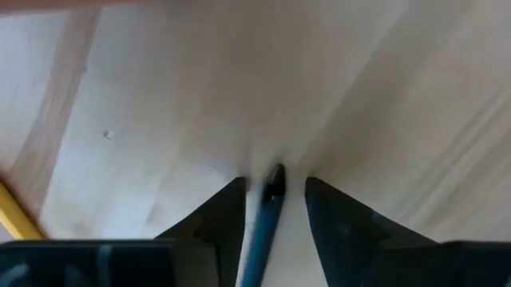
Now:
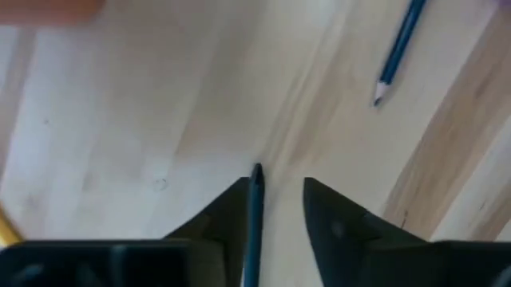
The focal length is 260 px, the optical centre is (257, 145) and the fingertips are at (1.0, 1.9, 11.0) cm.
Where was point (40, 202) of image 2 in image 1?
[92, 230]
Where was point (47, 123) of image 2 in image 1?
[107, 135]
